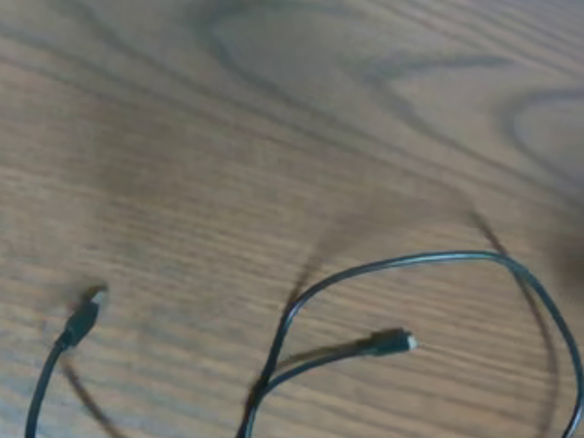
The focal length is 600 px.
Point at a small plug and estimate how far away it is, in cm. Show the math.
Location: (81, 321)
Endpoints: (65, 345), (105, 288)
Size in pixels = √((105 − 65)² + (345 − 288)²) = 70 px
True size ≈ 3.7 cm
Distance from the camera = focal length × true size ÷ size in pixels = 600 × 3.7 ÷ 70 = 31.7 cm
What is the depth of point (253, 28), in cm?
35.3
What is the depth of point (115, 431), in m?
0.315
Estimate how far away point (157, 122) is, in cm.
33.6
